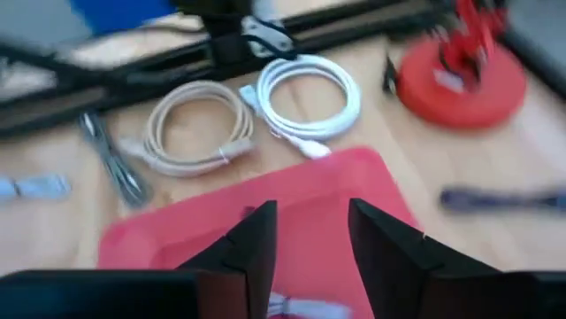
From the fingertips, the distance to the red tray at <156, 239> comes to 23cm.
